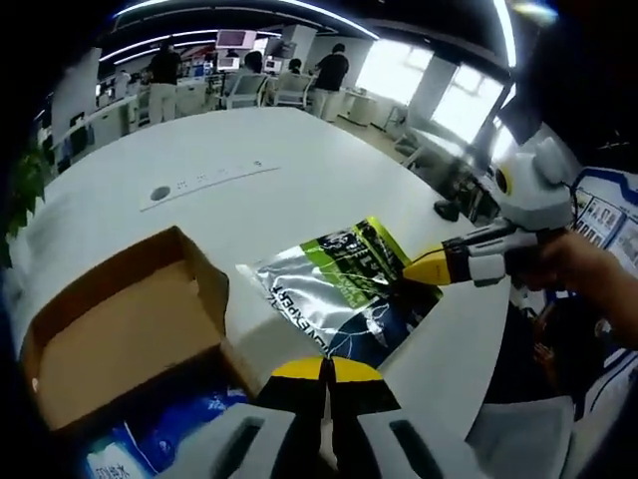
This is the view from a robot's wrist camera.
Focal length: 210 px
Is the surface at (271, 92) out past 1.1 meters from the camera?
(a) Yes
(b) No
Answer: (a)
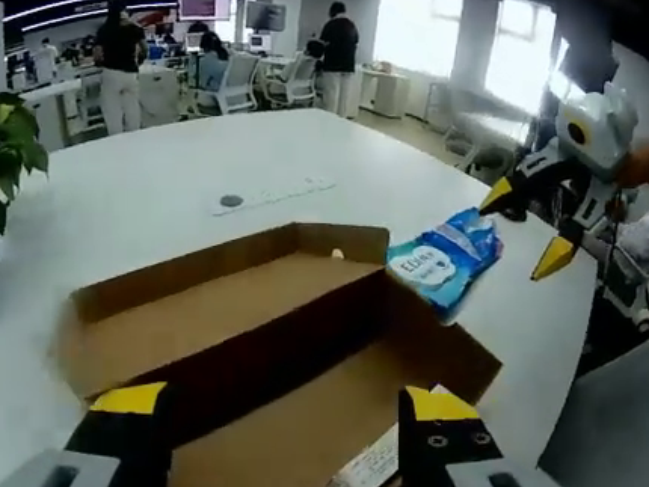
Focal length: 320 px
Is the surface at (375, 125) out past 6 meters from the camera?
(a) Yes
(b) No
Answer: (b)
